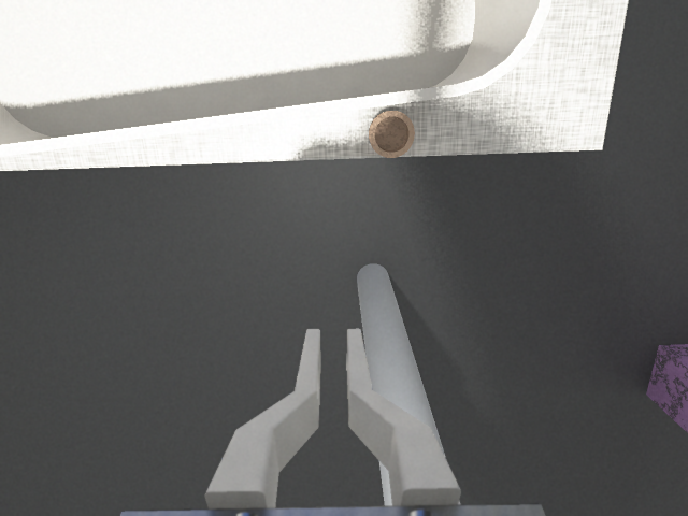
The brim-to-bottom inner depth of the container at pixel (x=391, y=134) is 0.4 inches.
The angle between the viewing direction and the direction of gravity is 20°.
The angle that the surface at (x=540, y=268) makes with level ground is 0°.
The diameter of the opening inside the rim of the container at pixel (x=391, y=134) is 1.0 inches.
